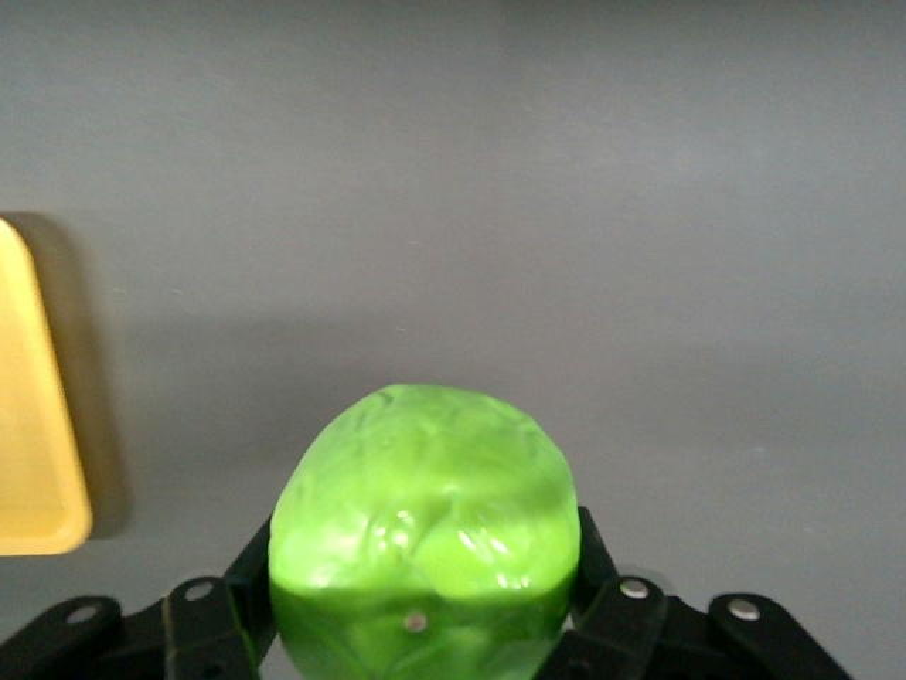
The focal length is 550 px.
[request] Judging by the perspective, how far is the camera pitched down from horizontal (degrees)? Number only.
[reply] 76
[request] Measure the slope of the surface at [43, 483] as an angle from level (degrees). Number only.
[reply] 4
